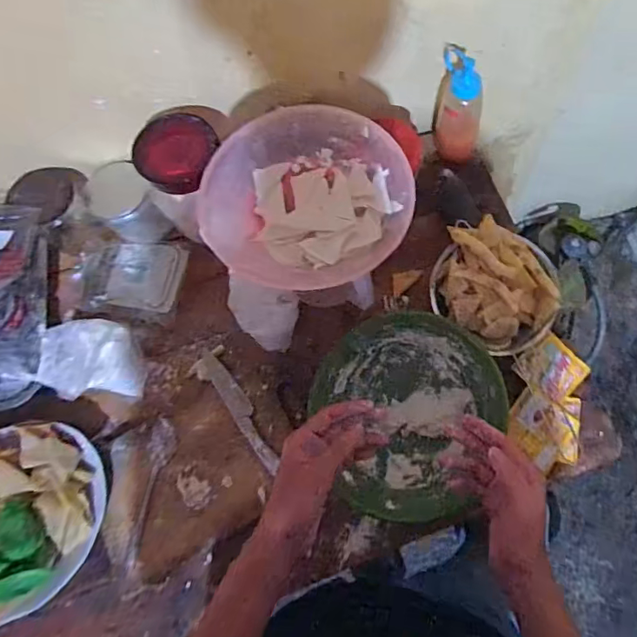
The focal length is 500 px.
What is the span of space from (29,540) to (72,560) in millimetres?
52

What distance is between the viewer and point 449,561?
0.63 metres

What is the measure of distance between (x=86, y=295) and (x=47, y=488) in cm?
24.0

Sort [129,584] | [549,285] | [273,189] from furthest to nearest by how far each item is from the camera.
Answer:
[129,584], [549,285], [273,189]

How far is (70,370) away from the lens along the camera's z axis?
70.0 cm

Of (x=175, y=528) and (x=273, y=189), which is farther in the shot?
(x=175, y=528)

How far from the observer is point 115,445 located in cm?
72.3

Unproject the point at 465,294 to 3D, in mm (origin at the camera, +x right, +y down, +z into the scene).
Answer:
(198, -36, 640)

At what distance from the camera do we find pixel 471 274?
2.094 feet

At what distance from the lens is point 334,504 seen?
69.0cm

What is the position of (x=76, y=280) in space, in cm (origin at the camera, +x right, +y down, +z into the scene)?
(-32.0, -6.7, 78.0)

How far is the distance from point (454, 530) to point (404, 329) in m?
0.25

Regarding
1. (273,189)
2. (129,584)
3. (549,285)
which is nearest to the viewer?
(273,189)

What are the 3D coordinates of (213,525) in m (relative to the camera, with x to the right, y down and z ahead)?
(-0.111, 0.235, 0.692)

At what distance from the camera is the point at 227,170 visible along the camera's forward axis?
21.66 inches

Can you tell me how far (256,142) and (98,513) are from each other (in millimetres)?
471

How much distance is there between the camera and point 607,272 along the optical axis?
1.35m

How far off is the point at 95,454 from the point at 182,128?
0.42 meters

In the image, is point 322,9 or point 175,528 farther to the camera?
point 175,528

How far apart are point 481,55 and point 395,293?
1.245ft

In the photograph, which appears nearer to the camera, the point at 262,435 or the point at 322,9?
the point at 322,9

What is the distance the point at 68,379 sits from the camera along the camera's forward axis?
699 millimetres

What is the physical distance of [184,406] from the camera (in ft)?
2.40
